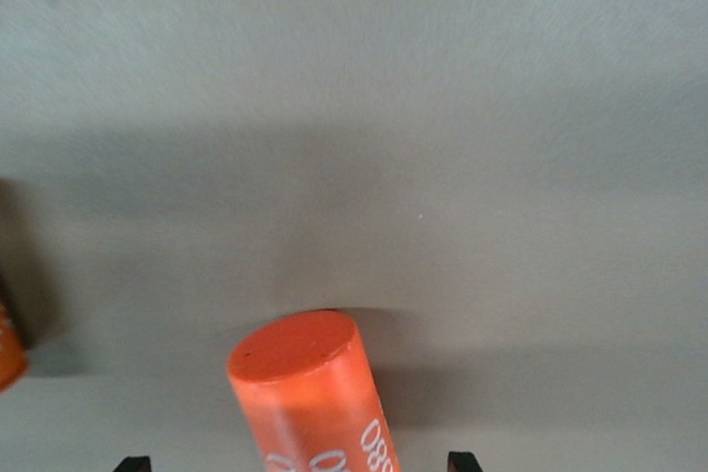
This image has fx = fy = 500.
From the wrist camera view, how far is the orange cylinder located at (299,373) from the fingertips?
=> 35 mm
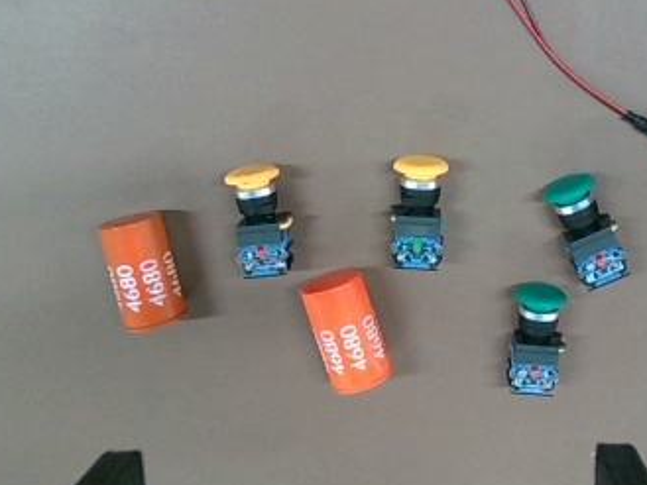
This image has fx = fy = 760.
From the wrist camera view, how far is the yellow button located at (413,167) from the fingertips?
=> 377 mm
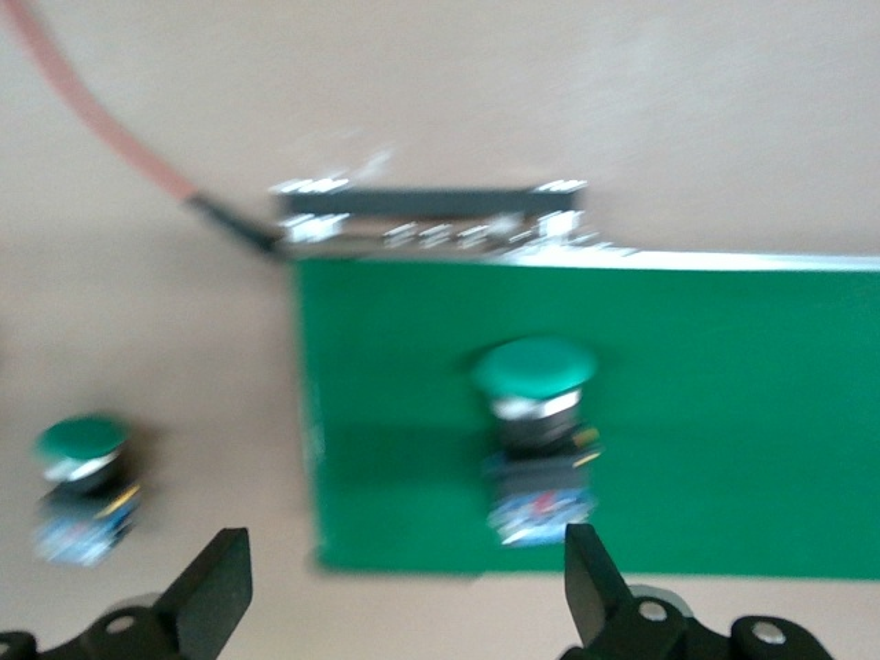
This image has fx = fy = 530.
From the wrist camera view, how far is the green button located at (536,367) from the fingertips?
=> 84 mm
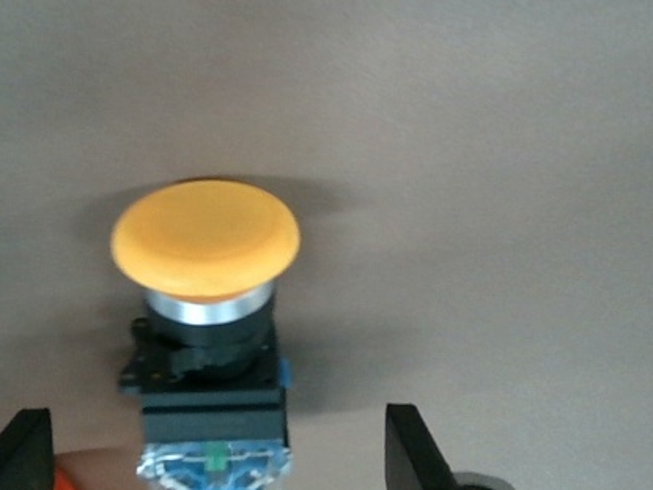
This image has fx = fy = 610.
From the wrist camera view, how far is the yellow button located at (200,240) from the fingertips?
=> 64 mm
